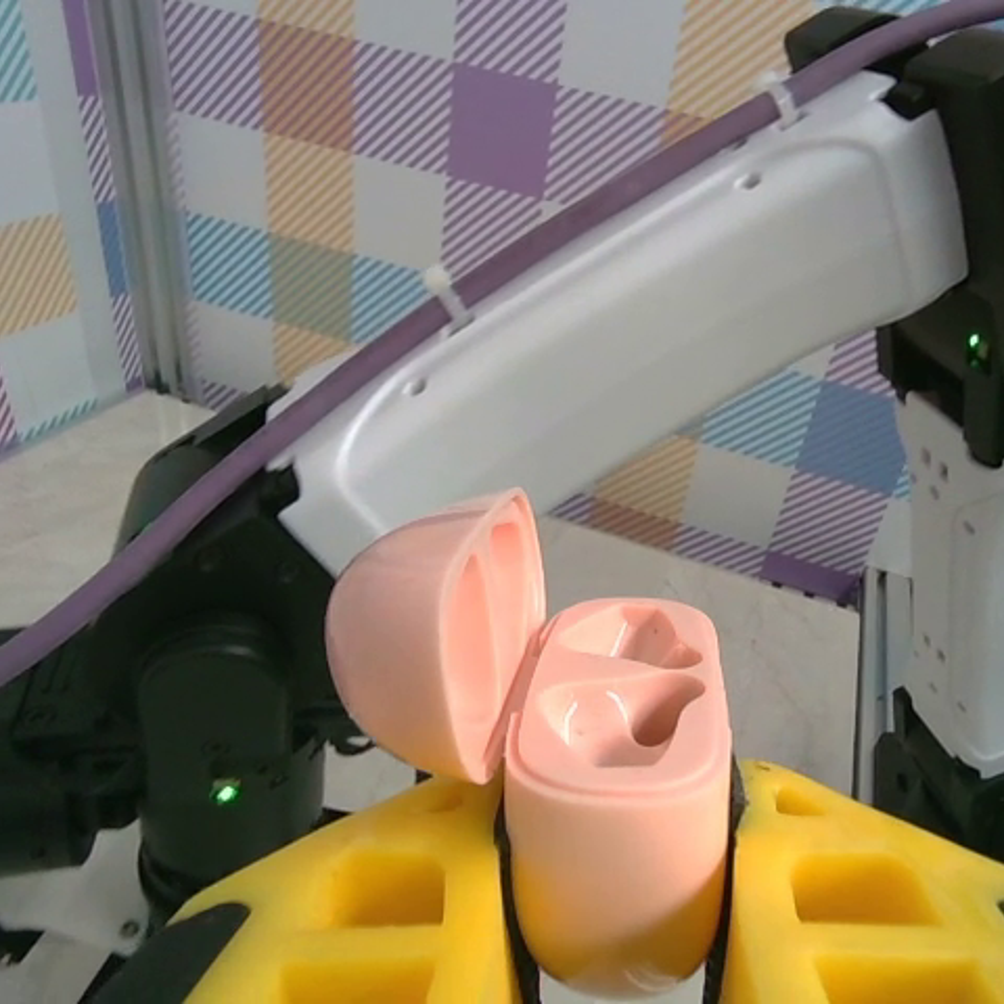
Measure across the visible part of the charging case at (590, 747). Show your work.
True span ≈ 4.5 cm
Edges: (418, 520), (718, 915)
Apparent span = √((718 − 418)² + (915 − 520)²) = 496 px
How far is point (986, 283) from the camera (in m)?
0.207
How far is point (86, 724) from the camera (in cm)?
21.4
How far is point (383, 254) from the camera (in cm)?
74.5
